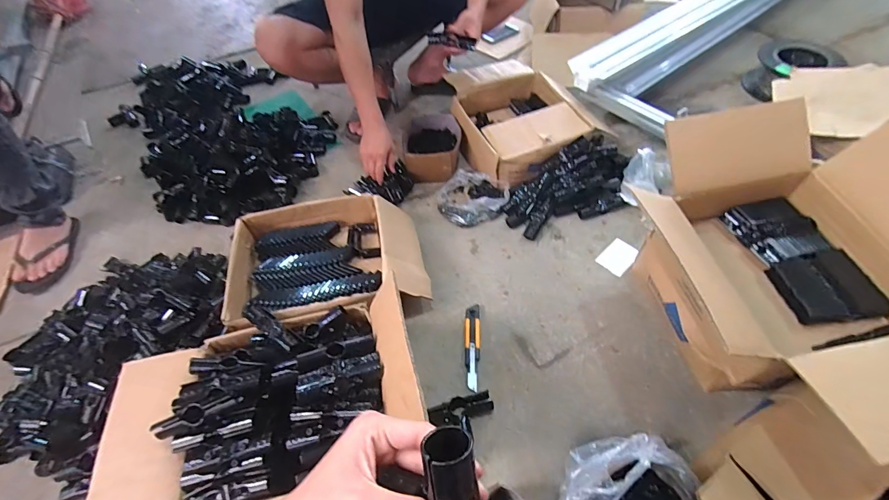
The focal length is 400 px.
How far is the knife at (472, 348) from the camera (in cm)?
84.9
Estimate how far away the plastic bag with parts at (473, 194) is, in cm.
108.5
